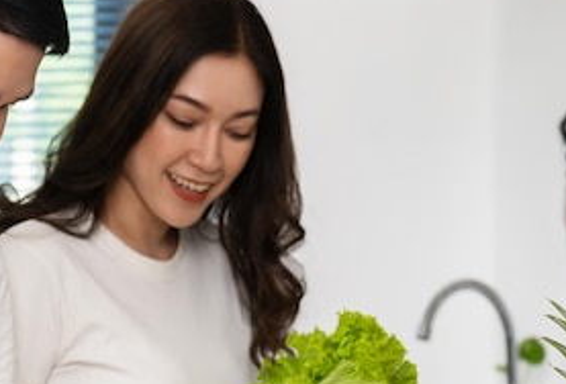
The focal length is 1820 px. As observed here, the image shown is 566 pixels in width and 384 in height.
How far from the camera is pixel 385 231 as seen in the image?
4336 millimetres

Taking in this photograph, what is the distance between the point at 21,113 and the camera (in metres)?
4.46

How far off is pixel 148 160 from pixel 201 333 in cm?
25

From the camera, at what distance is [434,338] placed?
171 inches

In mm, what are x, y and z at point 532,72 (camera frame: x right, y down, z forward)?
(568, -272, 4228)

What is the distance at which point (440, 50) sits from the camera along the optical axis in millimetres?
4353

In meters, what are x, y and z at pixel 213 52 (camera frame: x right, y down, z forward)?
(-0.09, -0.19, 2.44)

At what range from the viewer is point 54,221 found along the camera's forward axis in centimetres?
244

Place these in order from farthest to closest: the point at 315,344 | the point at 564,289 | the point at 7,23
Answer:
the point at 564,289
the point at 315,344
the point at 7,23

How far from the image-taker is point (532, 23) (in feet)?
13.8

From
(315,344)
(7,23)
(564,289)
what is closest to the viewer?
(7,23)

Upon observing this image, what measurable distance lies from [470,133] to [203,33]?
6.56ft

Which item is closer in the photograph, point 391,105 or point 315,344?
point 315,344

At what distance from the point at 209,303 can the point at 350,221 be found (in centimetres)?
181

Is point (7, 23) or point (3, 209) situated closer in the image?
point (7, 23)

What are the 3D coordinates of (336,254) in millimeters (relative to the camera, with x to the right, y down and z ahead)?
(126, 148, 4328)

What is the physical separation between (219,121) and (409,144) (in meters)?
1.94

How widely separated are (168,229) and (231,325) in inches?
6.4

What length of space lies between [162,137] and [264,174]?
0.25 m

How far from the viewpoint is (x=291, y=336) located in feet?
7.84

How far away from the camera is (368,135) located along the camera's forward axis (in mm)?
4339

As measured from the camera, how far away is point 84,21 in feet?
14.8

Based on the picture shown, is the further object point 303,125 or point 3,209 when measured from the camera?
point 303,125
